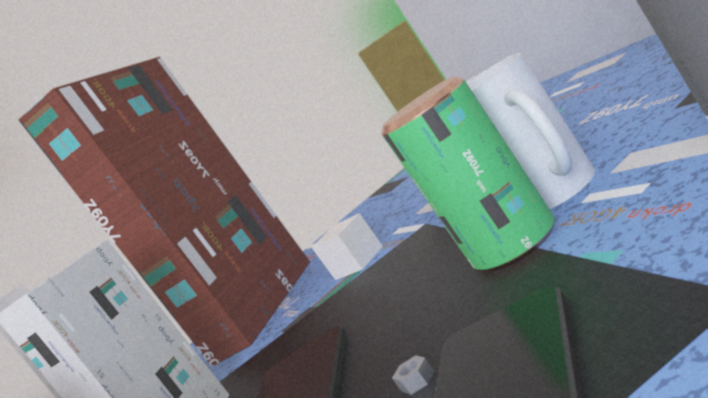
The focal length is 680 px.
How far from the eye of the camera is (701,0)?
30.7 centimetres

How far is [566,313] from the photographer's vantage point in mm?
339

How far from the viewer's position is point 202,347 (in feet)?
2.288

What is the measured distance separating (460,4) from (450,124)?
24.30 inches

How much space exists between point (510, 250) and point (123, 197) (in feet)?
1.287

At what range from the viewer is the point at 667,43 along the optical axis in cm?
33.8

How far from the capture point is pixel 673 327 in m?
0.283

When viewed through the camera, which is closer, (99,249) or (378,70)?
(99,249)

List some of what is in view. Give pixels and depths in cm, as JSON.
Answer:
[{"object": "cube", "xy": [347, 246], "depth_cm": 67.0}, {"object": "nut", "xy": [413, 374], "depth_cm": 37.2}, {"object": "can", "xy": [469, 176], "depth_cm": 43.1}, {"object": "box", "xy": [171, 201], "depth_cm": 69.3}]

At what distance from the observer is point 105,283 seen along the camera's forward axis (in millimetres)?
529

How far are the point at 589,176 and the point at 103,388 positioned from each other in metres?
0.382

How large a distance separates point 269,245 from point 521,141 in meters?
0.399

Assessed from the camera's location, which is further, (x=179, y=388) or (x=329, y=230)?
(x=329, y=230)

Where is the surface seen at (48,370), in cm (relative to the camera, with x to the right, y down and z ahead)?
(-22.0, 12.4, 48.7)

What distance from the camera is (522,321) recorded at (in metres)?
0.351

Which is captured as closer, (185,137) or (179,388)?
(179,388)

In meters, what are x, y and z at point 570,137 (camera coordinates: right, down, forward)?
(0.159, -0.045, 0.497)

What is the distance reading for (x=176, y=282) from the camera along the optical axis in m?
0.677
